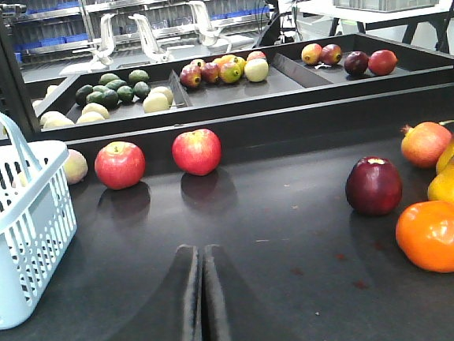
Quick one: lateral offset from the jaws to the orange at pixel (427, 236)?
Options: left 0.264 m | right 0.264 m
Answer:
right 0.264 m
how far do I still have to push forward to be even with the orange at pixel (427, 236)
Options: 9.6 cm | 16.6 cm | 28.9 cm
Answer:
28.9 cm
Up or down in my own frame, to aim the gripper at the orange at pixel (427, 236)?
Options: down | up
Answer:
down
